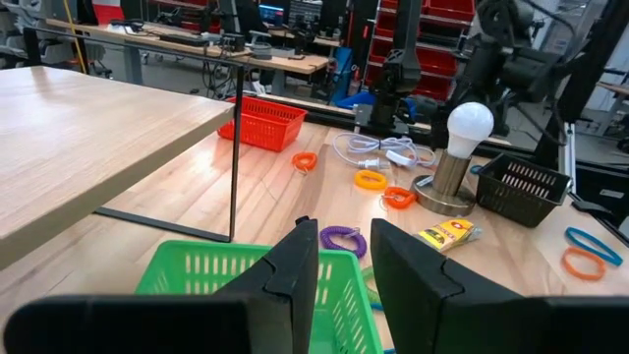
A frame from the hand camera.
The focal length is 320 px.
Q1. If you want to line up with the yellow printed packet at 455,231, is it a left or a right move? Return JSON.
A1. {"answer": "right"}

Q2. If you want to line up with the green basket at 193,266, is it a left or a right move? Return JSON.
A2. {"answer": "left"}

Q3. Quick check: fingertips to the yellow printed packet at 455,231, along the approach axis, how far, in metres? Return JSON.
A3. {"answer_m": 0.249}

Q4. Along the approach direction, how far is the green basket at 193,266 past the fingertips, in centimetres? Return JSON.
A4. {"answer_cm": 11.6}

